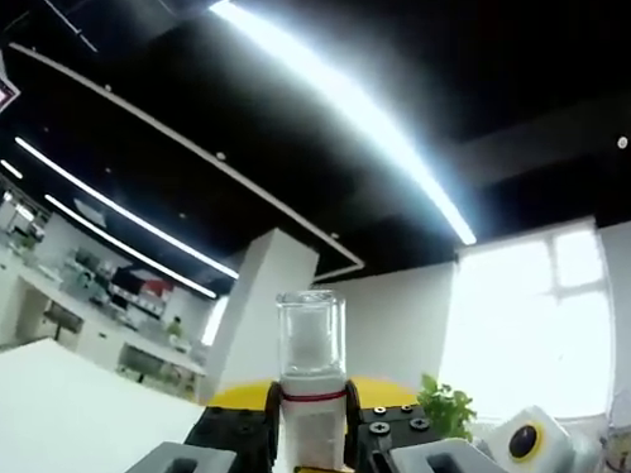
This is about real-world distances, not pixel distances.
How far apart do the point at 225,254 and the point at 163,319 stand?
1.737 metres

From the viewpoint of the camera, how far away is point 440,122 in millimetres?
1789

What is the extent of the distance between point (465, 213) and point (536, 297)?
3.724 feet

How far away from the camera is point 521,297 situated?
193.2 centimetres

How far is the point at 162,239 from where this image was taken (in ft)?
14.058

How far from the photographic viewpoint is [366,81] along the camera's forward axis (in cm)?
168.0

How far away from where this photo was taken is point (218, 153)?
2.383m

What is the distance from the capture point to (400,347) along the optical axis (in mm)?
2653

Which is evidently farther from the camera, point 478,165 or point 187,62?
point 478,165

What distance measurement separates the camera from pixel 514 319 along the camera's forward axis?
6.214 ft

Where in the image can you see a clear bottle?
[311, 377]

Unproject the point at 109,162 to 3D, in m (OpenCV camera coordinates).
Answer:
(-2.925, -1.139, 2.903)

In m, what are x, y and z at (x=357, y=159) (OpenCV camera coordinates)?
(0.364, -0.671, 2.264)

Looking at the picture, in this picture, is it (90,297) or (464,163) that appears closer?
(464,163)

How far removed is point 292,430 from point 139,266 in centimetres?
553.9

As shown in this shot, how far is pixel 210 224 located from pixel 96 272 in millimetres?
2730

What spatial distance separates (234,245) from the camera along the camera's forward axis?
405.1 cm

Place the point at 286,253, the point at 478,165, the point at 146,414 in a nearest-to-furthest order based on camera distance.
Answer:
the point at 146,414 < the point at 478,165 < the point at 286,253
